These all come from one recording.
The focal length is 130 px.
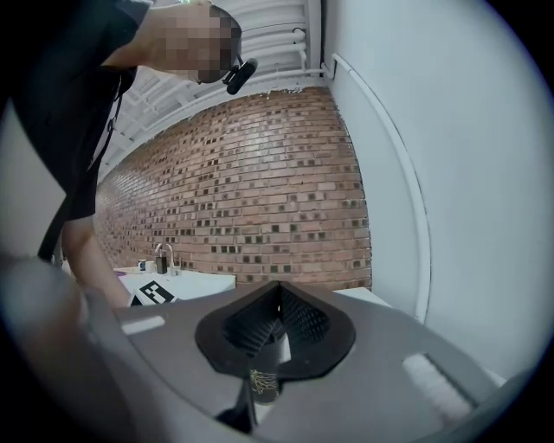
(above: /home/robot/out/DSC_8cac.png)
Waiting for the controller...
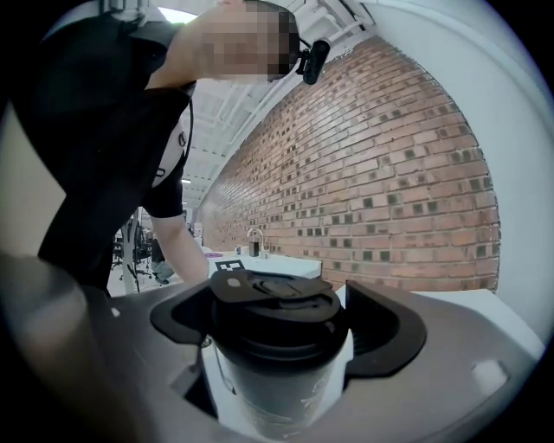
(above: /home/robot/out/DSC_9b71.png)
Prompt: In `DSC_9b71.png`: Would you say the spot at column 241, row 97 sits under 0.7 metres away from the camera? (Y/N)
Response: N

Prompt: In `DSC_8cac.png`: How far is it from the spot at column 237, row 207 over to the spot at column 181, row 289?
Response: around 0.609 metres

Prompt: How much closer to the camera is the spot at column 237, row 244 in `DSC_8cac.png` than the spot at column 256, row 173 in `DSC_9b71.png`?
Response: 0.589 metres

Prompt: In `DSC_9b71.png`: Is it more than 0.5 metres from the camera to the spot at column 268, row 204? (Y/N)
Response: Y

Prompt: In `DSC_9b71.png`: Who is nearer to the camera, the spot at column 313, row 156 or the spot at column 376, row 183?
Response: the spot at column 376, row 183

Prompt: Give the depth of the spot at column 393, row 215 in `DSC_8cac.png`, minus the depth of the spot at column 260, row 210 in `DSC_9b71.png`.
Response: -0.762 metres

